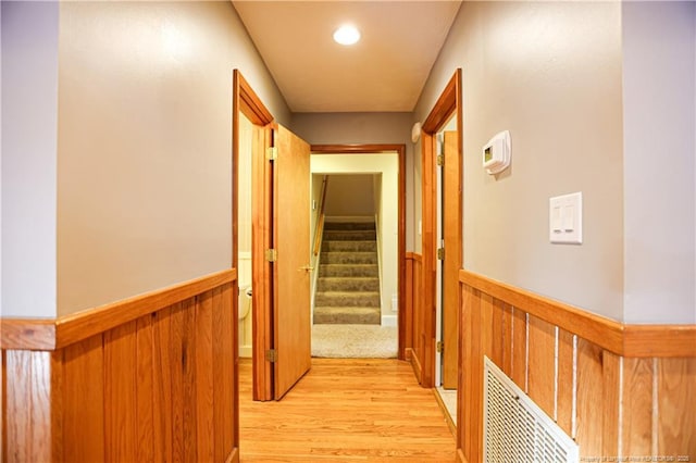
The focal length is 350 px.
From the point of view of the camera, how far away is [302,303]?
2.88 m

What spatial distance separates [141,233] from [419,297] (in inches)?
93.2

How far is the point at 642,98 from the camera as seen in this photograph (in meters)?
0.70

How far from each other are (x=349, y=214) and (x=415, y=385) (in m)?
4.89

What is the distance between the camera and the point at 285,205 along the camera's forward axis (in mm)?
2543

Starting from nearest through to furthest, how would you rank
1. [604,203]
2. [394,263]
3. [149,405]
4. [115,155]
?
[604,203] < [115,155] < [149,405] < [394,263]

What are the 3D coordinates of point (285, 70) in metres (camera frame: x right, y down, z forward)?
(-0.43, -1.11, 2.40)

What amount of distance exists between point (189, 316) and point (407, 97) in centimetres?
238

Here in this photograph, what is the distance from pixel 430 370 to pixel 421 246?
0.95 meters

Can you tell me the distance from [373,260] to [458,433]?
4.24 m

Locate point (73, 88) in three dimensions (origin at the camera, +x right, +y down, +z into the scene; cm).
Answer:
(-61, -32, 78)

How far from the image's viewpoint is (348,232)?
6777mm

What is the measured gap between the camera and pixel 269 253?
243 cm

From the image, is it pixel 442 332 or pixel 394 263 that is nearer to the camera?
pixel 442 332

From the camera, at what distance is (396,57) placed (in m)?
2.22

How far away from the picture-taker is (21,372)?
753mm

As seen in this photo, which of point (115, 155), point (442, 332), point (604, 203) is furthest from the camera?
point (442, 332)

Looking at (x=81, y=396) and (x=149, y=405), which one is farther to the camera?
(x=149, y=405)

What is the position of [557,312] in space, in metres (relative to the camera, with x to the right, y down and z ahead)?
(0.54, 0.21, 0.89)

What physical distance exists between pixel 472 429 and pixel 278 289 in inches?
57.0

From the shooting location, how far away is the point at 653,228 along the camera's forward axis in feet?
2.30

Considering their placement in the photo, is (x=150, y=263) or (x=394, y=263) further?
(x=394, y=263)

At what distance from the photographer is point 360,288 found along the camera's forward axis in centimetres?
529
